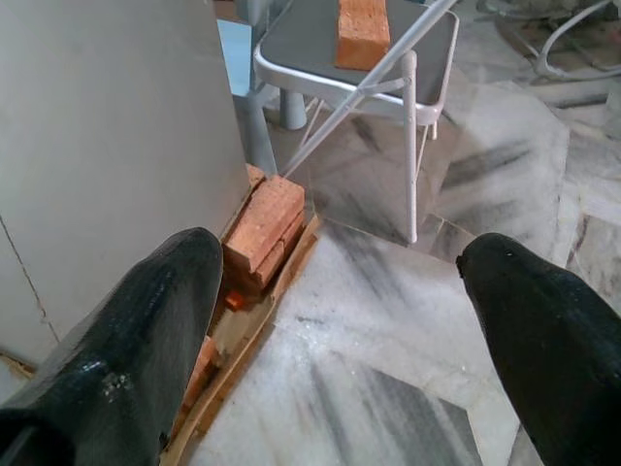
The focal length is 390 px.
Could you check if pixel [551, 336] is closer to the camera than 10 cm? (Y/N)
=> Y.
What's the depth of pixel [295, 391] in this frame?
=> Around 80.3 cm.
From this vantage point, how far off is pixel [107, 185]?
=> Around 43.5 cm.
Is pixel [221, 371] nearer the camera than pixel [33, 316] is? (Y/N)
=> N.
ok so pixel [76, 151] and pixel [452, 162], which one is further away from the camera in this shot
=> Pixel [452, 162].
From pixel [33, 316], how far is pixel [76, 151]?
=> Around 17.7 cm.
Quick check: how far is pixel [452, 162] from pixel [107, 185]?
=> Around 97.8 cm.
